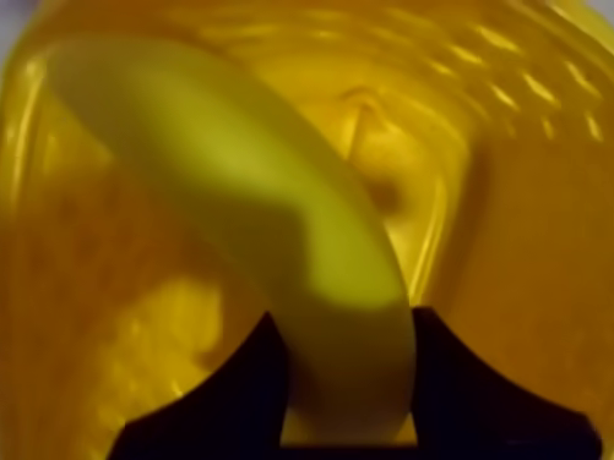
Query: Verify: the point at (75,400) has smaller depth from the camera than the point at (514,300). Return a boolean.
Result: False
Query: What's the camera depth reading for the point at (30,259) (mm)?
Result: 204 mm
Query: Find the depth of the point at (129,266). Use mm.
Result: 208 mm
Query: I'd like the distance from the camera to the point at (487,229). Use mm.
Result: 190 mm
Query: please estimate depth for the point at (452,245)
Use mm.
Result: 198 mm
Query: Work out how far the point at (30,259) is from the point at (75,400). Use mm.
Result: 78 mm
Query: What distance is the point at (37,395) from the camera at (mm)?
Result: 217 mm
